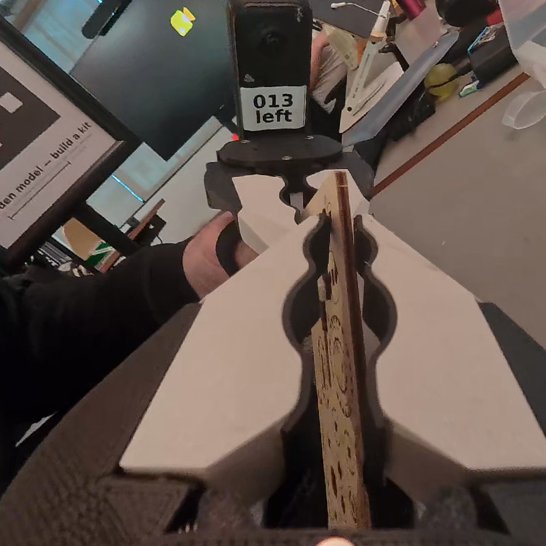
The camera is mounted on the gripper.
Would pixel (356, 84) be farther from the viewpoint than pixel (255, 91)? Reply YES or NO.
YES

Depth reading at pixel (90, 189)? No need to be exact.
About 65 centimeters

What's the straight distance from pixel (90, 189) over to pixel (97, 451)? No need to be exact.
About 63 centimeters

